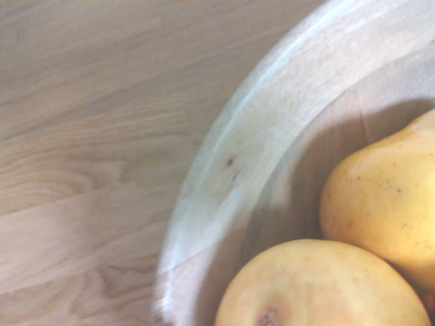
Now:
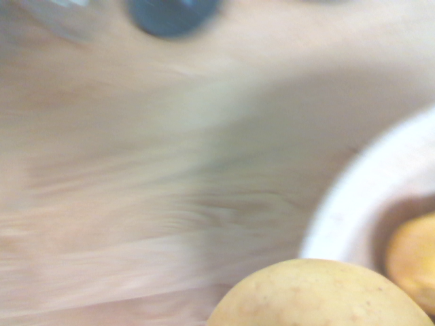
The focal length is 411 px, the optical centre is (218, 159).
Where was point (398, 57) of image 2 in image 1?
out of view
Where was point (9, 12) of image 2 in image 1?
out of view
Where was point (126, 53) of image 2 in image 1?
out of view
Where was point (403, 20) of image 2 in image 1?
out of view
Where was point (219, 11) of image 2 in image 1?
out of view
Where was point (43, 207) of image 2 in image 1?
out of view
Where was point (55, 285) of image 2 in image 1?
out of view
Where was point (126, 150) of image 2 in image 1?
out of view
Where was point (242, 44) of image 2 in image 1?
out of view
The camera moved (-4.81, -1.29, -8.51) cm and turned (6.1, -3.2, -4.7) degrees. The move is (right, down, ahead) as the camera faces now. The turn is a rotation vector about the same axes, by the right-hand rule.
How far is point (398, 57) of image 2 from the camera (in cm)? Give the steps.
In image 1: out of view, so can't triangulate
Estimated depth ≈ 31.1 cm
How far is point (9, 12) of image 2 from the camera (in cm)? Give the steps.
In image 1: out of view, so can't triangulate
Estimated depth ≈ 37.6 cm
